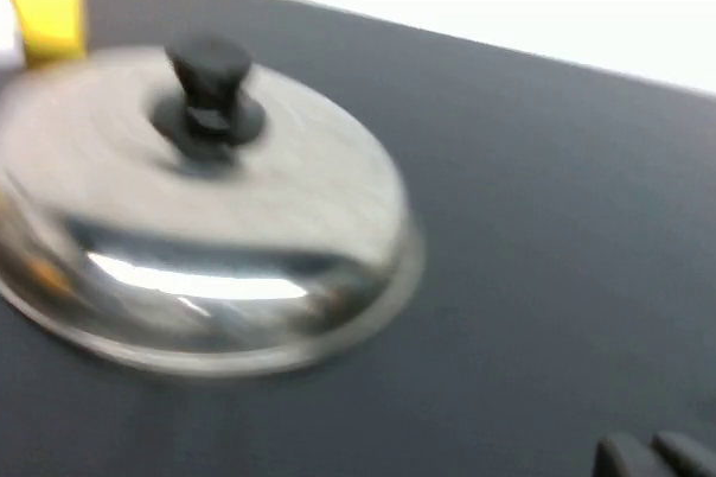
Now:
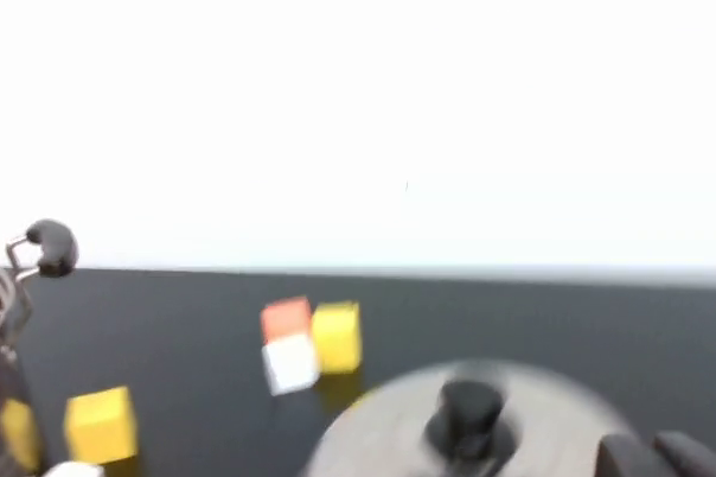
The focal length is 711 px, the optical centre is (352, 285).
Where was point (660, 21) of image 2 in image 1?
out of view
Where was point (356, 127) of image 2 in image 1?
out of view
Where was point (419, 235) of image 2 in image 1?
out of view
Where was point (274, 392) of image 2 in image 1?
out of view
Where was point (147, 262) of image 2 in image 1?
out of view
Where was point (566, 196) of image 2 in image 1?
out of view
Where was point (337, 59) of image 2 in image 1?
out of view
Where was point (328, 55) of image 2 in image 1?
out of view
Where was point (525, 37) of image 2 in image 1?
out of view
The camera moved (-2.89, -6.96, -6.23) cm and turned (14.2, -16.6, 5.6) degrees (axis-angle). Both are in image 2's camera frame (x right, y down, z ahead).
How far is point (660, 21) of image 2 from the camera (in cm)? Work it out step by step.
Same point in image 1: out of view, so can't triangulate
Estimated depth ~ 53.1 cm
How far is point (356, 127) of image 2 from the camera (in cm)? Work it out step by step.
Same point in image 1: out of view, so can't triangulate
Estimated depth ~ 62.5 cm
